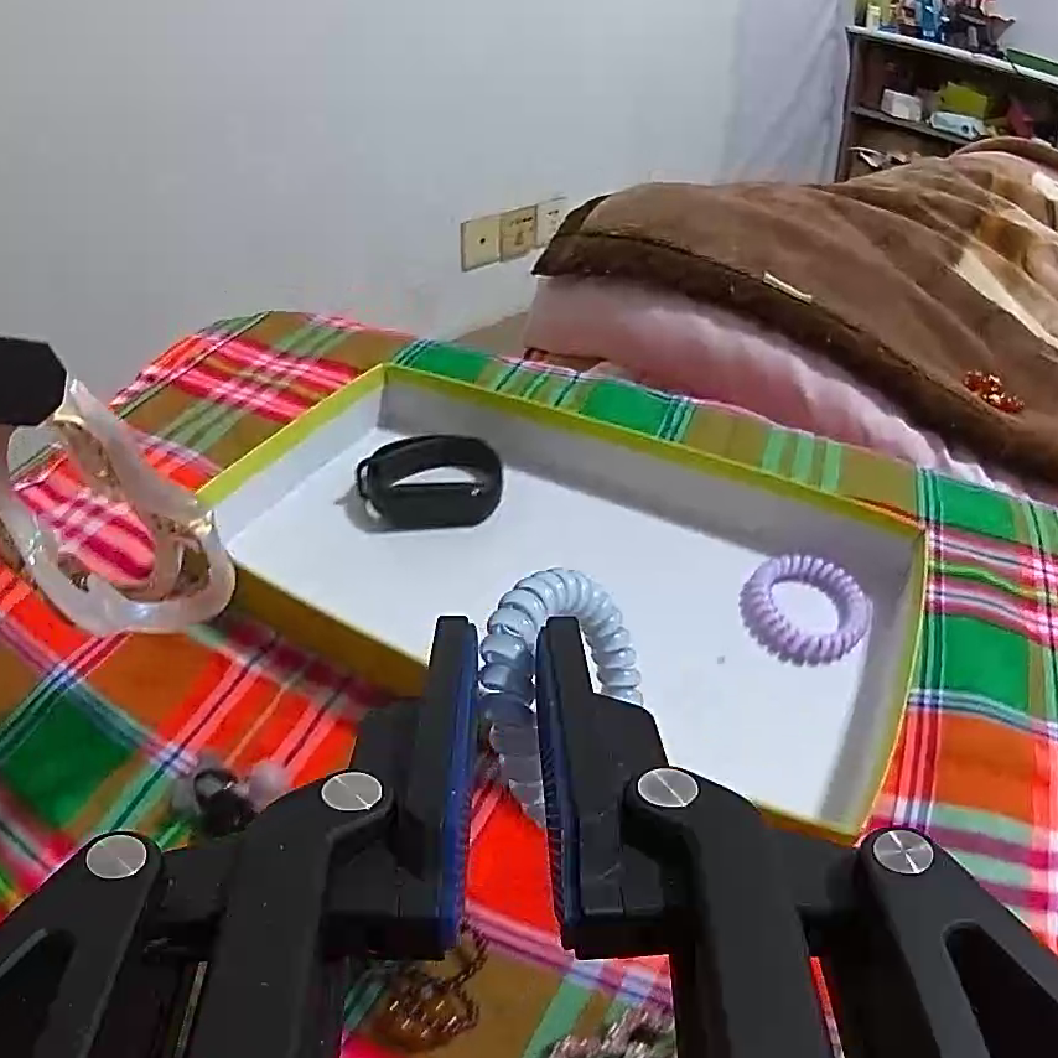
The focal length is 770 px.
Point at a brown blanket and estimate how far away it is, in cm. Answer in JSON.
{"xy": [927, 275], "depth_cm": 58.6}
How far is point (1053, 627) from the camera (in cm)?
26.8
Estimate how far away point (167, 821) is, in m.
0.21
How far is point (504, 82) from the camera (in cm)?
120.1
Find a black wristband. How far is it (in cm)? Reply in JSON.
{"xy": [445, 504], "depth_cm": 32.8}
